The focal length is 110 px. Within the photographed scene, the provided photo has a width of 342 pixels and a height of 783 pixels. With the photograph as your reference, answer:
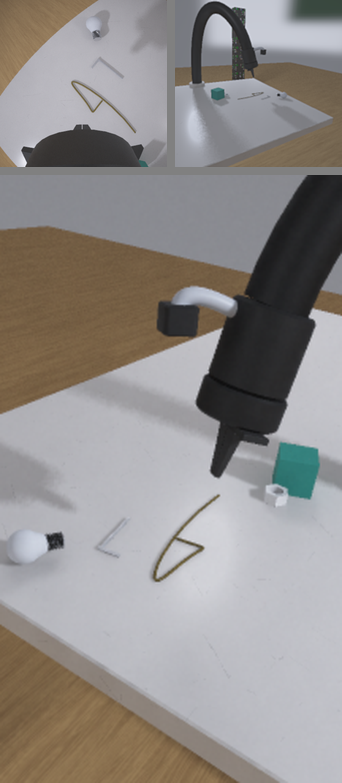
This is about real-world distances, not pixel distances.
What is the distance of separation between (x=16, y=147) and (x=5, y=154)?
127.3cm

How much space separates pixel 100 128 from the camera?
216 millimetres

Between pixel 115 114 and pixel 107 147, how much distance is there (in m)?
0.179

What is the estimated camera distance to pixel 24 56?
93.3cm

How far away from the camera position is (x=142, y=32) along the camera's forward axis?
210mm

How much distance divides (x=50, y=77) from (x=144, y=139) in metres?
0.249

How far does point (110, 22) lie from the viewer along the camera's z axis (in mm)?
217

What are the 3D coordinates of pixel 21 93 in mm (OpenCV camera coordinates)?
(-145, 22, 233)

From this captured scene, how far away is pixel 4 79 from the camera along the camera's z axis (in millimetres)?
953

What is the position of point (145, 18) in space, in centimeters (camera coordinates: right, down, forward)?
(15.0, -15.4, 20.9)

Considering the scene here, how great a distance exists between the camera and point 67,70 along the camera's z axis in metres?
0.224

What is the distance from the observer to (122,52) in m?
0.214

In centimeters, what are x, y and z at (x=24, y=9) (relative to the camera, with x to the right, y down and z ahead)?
(-65.8, -84.7, 95.1)

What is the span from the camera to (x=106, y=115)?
0.706ft

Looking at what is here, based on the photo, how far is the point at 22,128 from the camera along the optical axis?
23.3cm
